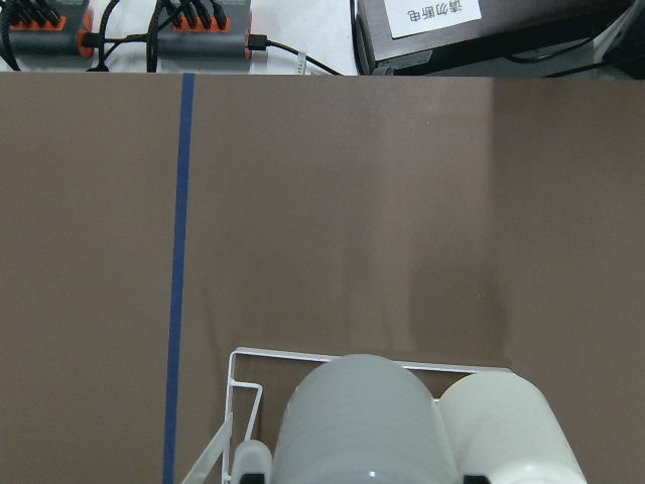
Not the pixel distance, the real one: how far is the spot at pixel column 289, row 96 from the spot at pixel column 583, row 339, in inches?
12.1 inches
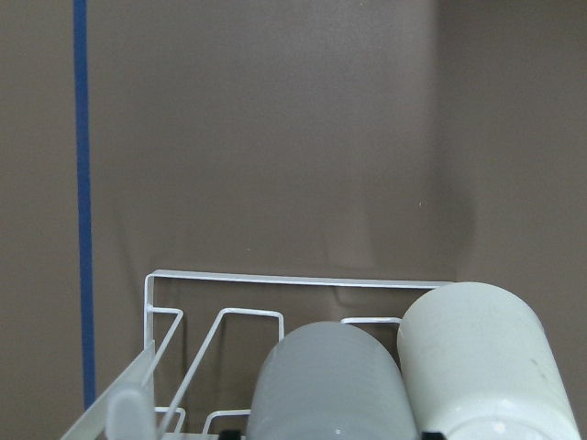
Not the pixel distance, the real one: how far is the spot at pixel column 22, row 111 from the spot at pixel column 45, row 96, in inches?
0.8 inches
